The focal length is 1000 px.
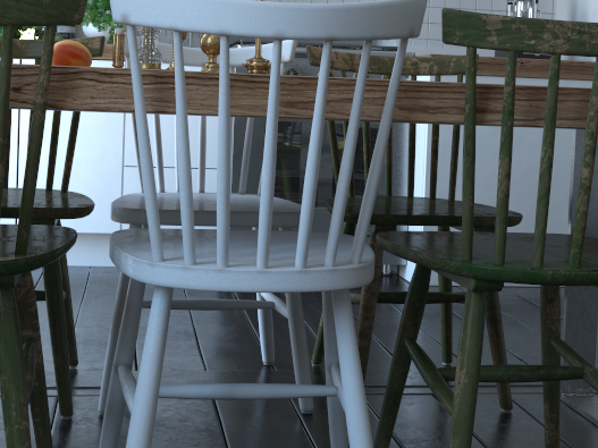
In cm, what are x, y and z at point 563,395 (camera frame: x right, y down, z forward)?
(62, 40, 241)

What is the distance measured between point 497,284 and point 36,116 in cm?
74

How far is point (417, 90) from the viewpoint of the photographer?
4.89ft

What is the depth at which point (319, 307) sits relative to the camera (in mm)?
3357

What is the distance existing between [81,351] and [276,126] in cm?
150

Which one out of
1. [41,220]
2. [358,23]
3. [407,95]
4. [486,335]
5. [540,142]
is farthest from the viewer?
[540,142]

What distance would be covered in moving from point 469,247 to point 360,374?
0.85 ft

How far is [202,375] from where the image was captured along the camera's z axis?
247 centimetres

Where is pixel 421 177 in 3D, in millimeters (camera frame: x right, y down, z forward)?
(461, -177, 3775)

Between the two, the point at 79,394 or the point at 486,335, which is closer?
the point at 79,394

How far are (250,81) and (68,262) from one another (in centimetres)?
267

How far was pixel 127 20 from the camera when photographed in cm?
136

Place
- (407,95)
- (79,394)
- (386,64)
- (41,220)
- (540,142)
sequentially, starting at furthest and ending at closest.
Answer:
(540,142)
(386,64)
(79,394)
(41,220)
(407,95)

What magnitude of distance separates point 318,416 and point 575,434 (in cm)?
55

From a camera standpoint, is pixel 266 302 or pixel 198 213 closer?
pixel 198 213

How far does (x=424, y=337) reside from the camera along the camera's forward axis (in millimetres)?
3000

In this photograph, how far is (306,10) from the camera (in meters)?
1.32

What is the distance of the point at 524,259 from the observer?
1.61 meters

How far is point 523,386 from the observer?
2.51 m

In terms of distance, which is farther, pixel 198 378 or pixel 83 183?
pixel 83 183

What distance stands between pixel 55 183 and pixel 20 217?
97.3 inches

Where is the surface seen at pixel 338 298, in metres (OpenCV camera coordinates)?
(0.06, 0.11, 1.54)

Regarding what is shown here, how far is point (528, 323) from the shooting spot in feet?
10.7
